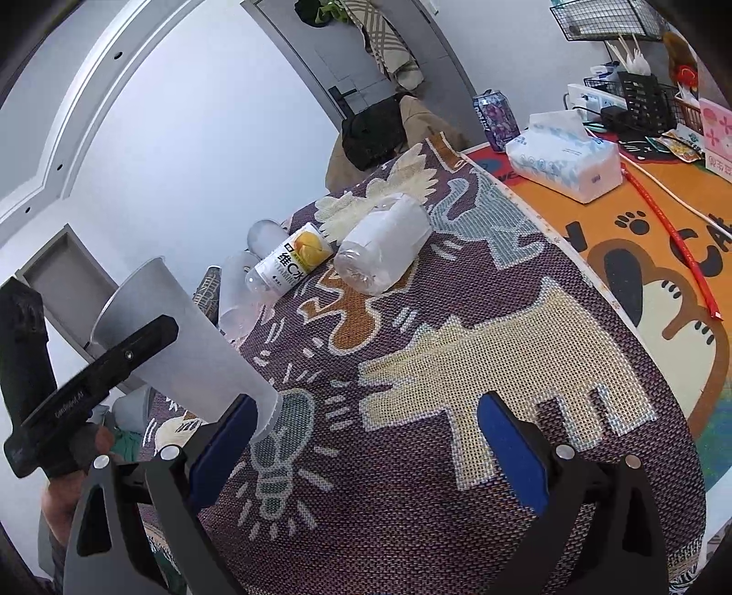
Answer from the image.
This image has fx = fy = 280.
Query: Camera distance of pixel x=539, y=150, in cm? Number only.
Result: 24.3
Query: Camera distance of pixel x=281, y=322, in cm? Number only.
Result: 36.5
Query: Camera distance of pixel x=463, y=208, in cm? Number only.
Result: 32.4
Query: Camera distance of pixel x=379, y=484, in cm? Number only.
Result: 15.5
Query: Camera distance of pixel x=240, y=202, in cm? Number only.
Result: 173.7
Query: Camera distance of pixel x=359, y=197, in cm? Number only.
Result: 52.8
